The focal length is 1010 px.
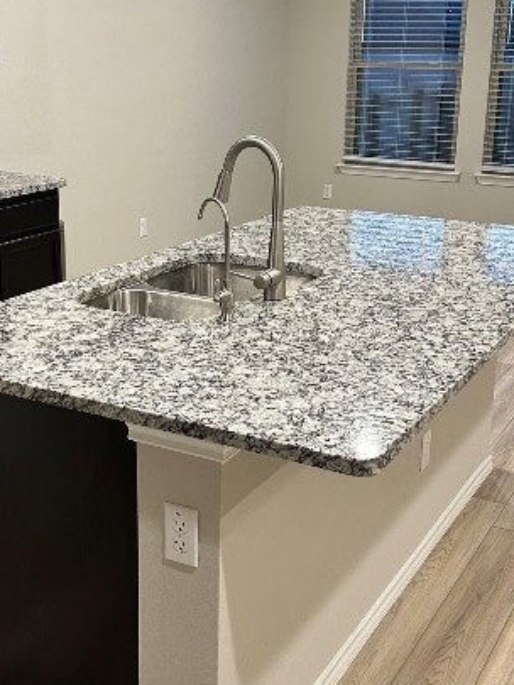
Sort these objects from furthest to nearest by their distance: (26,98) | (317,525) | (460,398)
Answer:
(26,98) → (460,398) → (317,525)

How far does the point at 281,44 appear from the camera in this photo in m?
7.32

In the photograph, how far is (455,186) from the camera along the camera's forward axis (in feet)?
23.4

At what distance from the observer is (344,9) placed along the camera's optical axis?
7150 millimetres

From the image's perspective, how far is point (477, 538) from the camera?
10.3ft

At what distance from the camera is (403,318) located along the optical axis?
2.23 meters

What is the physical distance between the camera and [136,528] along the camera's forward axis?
189cm

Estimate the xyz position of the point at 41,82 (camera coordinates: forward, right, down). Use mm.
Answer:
(5071, -1097, -1325)

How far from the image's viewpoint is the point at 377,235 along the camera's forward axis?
124 inches

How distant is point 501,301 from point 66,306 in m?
1.01

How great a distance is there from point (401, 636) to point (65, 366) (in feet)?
4.15

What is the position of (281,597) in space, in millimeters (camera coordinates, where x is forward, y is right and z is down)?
(2047, 49, 512)

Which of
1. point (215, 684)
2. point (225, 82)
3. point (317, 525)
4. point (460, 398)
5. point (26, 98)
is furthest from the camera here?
point (225, 82)

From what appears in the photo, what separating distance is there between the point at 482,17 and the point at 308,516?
545 centimetres

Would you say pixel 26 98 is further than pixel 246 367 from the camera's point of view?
Yes

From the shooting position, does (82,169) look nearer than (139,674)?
No

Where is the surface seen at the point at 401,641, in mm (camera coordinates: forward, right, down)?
(2593, 365, 757)

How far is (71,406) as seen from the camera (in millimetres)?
1708

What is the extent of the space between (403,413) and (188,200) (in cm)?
497

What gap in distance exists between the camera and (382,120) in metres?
7.30

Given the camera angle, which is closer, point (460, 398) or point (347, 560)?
point (347, 560)

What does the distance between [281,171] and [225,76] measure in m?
4.56

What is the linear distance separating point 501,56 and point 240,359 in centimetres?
553
